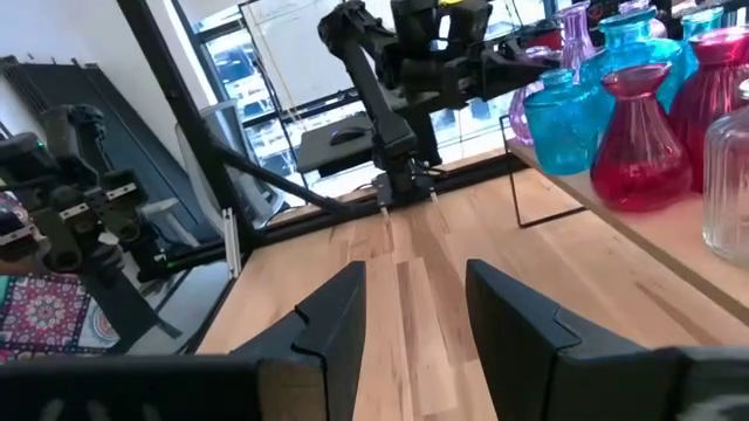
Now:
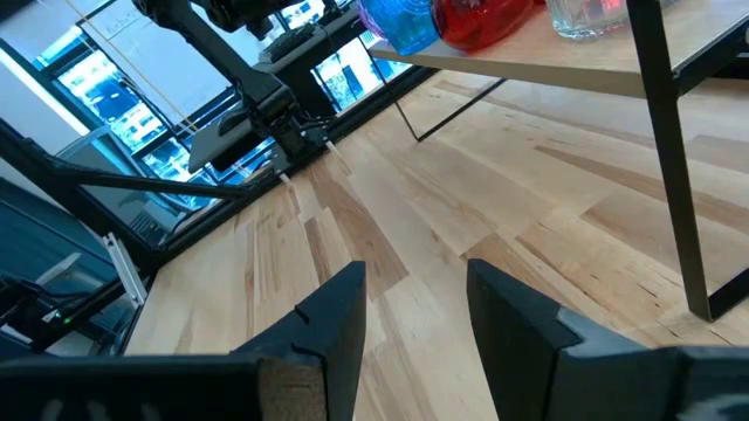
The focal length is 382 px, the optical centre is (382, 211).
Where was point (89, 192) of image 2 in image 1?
[227, 171]
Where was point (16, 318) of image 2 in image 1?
[137, 250]
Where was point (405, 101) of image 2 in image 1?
[516, 179]
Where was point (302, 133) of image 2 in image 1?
[412, 178]
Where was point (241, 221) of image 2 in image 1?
[336, 236]
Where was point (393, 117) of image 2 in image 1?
[500, 191]
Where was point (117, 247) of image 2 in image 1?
[231, 221]
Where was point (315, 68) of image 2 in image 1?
[435, 112]
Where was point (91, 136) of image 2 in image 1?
[219, 106]
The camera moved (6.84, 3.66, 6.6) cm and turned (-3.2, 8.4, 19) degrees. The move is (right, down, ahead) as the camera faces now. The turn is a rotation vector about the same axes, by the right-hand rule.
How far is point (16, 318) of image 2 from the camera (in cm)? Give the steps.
In image 1: (137, 250)
Lens distortion: small
Corrected for the turn = (137, 250) rotated by (3.2, -8.4, -19) degrees = (80, 327)
Disparity in x = 80 - 16 = 64 px
Pixels from centre = 80 - 382 = -302 px
Depth = (focal length × move right - pixels from centre × move ahead) / disparity = (382 × 6.84 - (-302) × 6.6) / 64 = (2612.88 - (-1993.2)) / 64 = 4606.08 / 64 = 72.0 cm
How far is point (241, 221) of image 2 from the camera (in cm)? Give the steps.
In image 1: (336, 236)
Lens distortion: small
Corrected for the turn = (336, 236) rotated by (3.2, -8.4, -19) degrees = (287, 239)
Disparity in x = 287 - 241 = 46 px
Pixels from centre = 287 - 382 = -95 px
Depth = (focal length × move right - pixels from centre × move ahead) / disparity = (382 × 6.84 - (-95) × 6.6) / 46 = (2612.88 - (-627)) / 46 = 3239.88 / 46 = 70.4 cm
